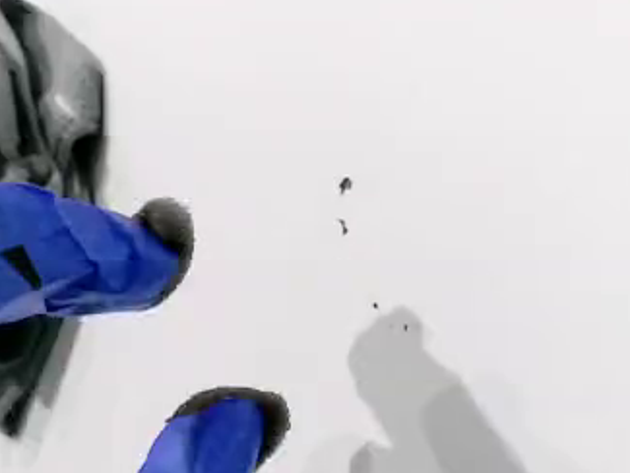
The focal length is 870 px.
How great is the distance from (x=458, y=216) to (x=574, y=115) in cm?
2.7

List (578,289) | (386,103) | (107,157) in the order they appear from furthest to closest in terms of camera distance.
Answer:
(107,157) > (386,103) > (578,289)

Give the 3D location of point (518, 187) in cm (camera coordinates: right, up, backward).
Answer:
(3.2, 0.8, -14.1)

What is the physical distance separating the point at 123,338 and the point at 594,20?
18.0 cm

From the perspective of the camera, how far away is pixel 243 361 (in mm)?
205

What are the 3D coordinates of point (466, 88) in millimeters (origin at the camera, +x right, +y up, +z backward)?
(26, 26, -156)

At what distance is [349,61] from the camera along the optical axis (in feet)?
0.618

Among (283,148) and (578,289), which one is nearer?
(578,289)

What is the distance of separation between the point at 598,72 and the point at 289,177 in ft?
0.277

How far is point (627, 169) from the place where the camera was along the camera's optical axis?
12.4cm

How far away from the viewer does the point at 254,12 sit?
0.744ft

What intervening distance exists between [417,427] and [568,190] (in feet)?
0.159

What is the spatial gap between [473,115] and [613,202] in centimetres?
3.6

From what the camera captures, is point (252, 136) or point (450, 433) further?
point (252, 136)

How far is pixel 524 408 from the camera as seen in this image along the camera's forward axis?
13.1cm

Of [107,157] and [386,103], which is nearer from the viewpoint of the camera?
[386,103]

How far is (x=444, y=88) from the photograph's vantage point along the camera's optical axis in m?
0.161

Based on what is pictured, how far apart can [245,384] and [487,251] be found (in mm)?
80

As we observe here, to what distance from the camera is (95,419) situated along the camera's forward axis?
0.279m

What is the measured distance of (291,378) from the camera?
0.186 metres

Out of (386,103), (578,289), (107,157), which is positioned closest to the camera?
(578,289)

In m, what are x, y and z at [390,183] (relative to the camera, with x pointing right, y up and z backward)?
(0.014, 0.010, -0.169)

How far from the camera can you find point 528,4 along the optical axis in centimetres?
14.7
